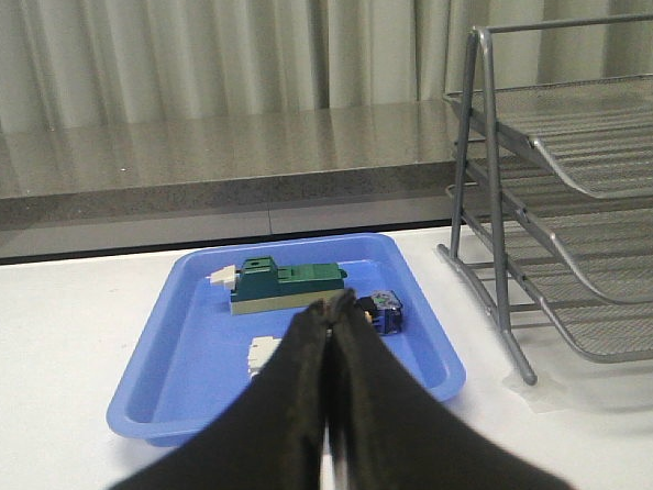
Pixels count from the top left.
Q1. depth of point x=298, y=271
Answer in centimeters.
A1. Roughly 57.6 cm

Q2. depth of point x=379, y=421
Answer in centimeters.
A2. Roughly 7.4 cm

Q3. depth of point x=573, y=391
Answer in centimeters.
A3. Roughly 42.0 cm

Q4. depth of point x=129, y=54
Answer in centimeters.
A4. Roughly 120.7 cm

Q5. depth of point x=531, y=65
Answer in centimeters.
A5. Roughly 125.0 cm

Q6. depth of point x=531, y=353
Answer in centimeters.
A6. Roughly 47.0 cm

